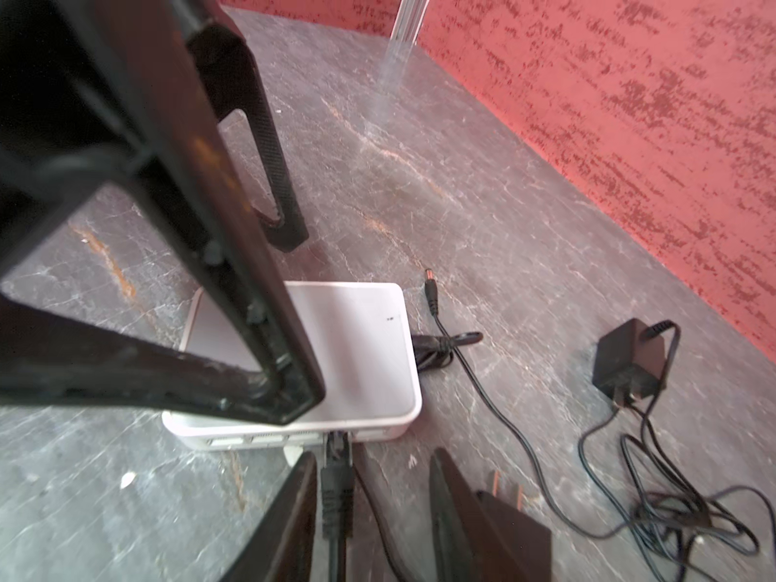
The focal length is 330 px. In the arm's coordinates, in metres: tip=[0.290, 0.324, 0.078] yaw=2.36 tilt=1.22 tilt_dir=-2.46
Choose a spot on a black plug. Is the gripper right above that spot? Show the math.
Black plug: at (335, 457)
Spot straight below the gripper: (335, 498)
Offset right in the picture ≈ -0.001 m
Offset up in the picture ≈ 0.013 m
Picture right, in the arm's axes = (cos(yaw), sin(yaw)) = (cos(2.36), sin(2.36)) = (-0.710, 0.704)
Picture up, in the arm's axes = (-sin(yaw), cos(yaw)) = (-0.704, -0.710)
Move = offset right × picture right + offset up × picture up = -0.001 × (-0.710, 0.704) + 0.013 × (-0.704, -0.710) = (-0.008, -0.010) m
New position = tip + move = (0.290, 0.324) + (-0.008, -0.010) = (0.282, 0.314) m
Distance to move = √((-0.008)² + (-0.010)²) = 0.013 m
Lined up (within 0.02 m)? 0.013 < 0.02, so yes
